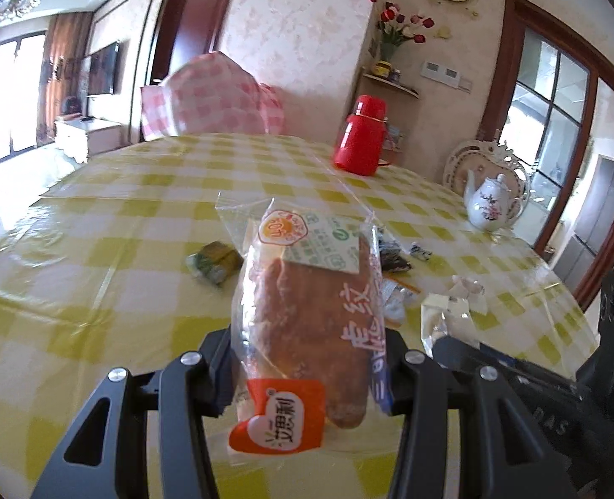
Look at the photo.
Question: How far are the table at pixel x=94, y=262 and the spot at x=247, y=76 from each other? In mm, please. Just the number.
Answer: 1324

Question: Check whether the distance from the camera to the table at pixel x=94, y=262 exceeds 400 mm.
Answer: No

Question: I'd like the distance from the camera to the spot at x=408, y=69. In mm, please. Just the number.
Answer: 1187

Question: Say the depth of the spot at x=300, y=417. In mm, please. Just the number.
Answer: 64

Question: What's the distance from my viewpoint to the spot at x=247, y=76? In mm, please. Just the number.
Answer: 1138

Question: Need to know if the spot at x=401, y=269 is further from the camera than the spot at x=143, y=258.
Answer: Yes

